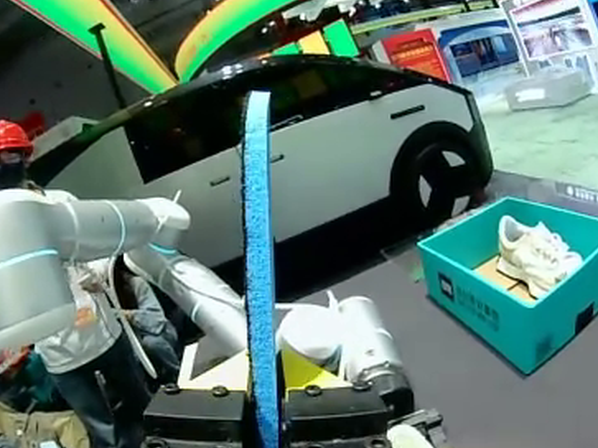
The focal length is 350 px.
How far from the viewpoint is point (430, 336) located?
654 mm

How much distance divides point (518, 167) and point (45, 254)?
4.138 metres

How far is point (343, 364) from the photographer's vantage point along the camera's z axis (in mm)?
533

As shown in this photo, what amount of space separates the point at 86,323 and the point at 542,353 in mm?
1360

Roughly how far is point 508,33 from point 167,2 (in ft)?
23.923

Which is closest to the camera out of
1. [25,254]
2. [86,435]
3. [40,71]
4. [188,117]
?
[25,254]

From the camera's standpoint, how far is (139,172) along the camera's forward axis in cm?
248.8

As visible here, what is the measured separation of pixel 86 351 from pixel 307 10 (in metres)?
6.966

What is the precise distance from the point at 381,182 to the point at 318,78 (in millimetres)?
975

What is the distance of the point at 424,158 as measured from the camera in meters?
2.816

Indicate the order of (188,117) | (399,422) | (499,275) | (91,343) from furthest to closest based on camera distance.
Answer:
(188,117) > (91,343) > (499,275) > (399,422)

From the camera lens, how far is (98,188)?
2431 mm

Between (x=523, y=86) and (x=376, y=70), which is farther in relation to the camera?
(x=523, y=86)

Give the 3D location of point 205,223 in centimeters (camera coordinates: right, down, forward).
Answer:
(-71.6, -0.8, 260.8)

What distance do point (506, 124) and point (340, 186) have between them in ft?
13.477

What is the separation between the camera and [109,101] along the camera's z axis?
215.79 inches

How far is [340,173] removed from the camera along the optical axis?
8.841 ft

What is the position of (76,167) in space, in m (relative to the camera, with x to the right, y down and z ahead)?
(-1.792, -0.471, 2.400)

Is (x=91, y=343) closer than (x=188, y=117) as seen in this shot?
Yes

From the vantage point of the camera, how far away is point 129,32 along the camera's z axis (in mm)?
5257

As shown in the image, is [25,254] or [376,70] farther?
[376,70]

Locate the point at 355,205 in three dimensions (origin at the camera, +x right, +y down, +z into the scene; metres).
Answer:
(0.449, -0.152, 2.781)

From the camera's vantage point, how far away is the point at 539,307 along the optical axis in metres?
0.406
